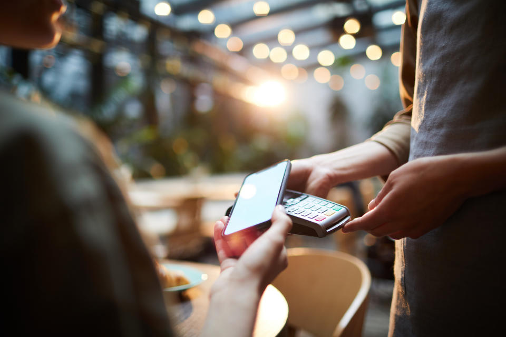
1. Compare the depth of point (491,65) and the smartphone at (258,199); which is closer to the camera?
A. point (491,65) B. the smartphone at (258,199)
A.
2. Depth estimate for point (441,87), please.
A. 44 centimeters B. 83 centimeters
A.
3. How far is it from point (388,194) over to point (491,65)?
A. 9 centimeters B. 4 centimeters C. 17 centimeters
C.
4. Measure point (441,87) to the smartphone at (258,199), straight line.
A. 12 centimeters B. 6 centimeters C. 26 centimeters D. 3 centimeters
C.
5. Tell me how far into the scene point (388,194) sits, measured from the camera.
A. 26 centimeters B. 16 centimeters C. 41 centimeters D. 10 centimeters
C.
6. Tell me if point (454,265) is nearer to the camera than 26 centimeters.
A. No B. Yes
A.
